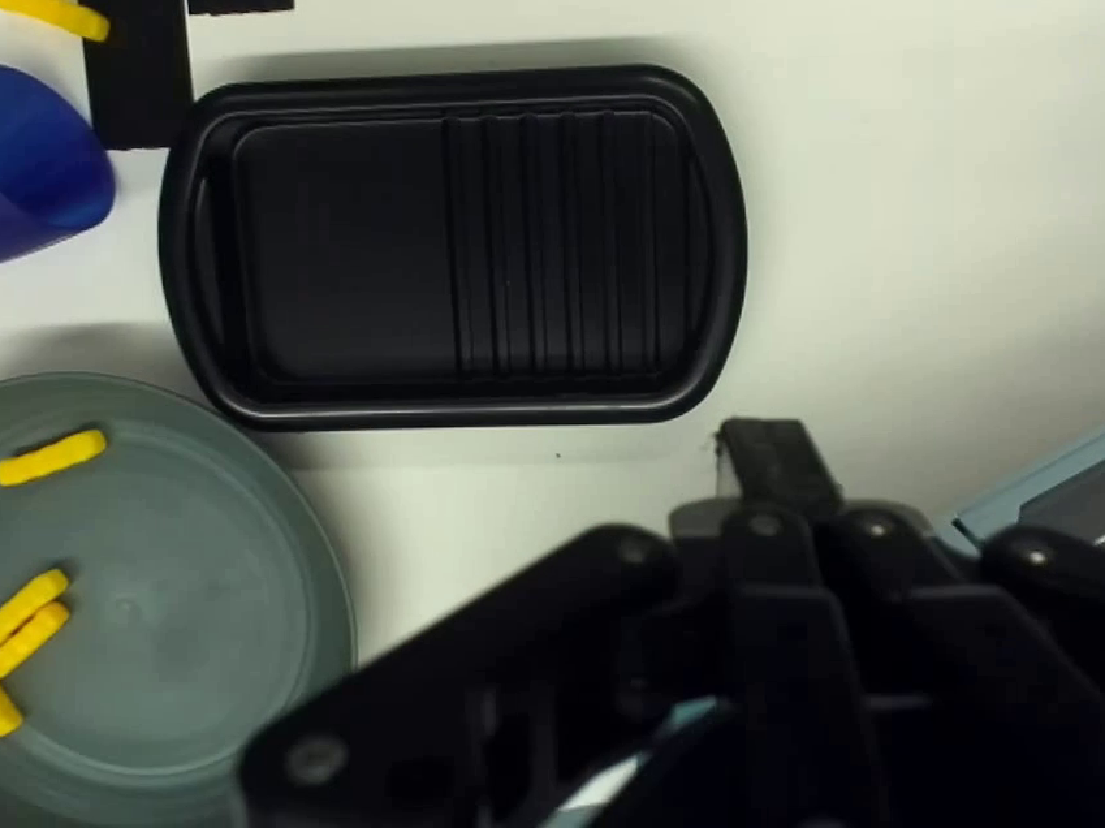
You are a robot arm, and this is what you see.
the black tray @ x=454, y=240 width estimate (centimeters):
16.0
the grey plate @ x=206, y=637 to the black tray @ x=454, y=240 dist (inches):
9.7
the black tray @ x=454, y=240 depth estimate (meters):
0.456
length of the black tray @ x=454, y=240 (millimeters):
265
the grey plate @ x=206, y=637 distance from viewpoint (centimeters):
49.8
